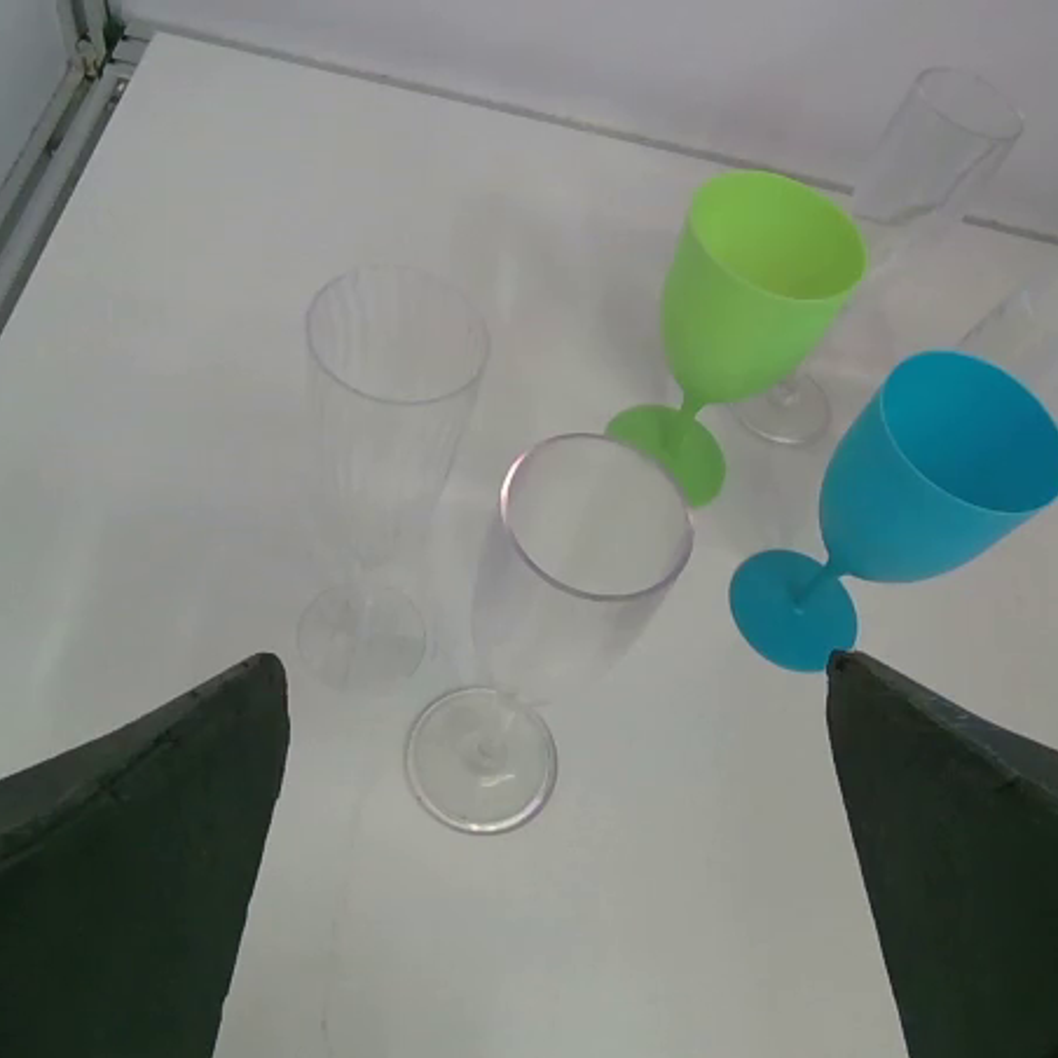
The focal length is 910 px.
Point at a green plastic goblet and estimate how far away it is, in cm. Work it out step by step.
Location: (731, 321)
Opposite edges: (666, 288), (790, 371)
Size in pixels = √((790 − 666)² + (371 − 288)²) = 149 px
Actual size ≈ 6.9 cm
Distance from the camera = focal length × actual size / size in pixels = 910 × 6.9 / 149 = 42.1 cm
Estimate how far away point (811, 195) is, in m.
0.419
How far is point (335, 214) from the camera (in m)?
0.580
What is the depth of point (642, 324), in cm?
59.1
